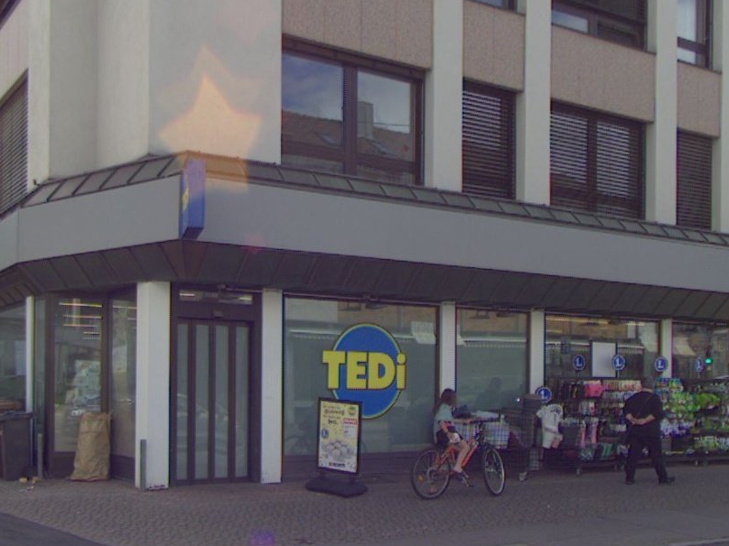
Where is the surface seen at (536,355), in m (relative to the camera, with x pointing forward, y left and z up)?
(14.92, -2.75, -1.31)

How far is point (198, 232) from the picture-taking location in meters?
10.3

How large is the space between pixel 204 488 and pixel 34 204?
4328 mm

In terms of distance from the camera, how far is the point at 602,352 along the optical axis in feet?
52.4

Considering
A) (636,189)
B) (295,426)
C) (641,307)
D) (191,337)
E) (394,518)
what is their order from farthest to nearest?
(636,189), (641,307), (295,426), (191,337), (394,518)

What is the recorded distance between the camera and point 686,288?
1594 centimetres

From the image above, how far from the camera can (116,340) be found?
11899 mm

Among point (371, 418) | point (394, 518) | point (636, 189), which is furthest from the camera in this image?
point (636, 189)

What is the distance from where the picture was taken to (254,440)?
11.6 m

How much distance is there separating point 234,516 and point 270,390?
9.19 feet

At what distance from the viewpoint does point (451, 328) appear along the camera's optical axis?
14058 mm

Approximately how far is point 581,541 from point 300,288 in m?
5.16

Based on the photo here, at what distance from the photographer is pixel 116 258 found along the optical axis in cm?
1095

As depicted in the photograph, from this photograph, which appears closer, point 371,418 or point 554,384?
point 371,418

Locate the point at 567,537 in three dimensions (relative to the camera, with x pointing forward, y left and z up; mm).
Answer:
(9096, -2039, -2587)

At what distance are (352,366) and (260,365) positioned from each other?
156 cm

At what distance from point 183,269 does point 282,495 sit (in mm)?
2883

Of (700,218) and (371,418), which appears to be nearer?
(371,418)

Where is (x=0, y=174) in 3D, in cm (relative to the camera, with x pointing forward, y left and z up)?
(1483, 621, 164)

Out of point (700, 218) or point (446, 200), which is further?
point (700, 218)

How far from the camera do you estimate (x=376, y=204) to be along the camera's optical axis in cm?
1189

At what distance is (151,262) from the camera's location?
10.8 metres

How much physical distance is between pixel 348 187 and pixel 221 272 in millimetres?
2071
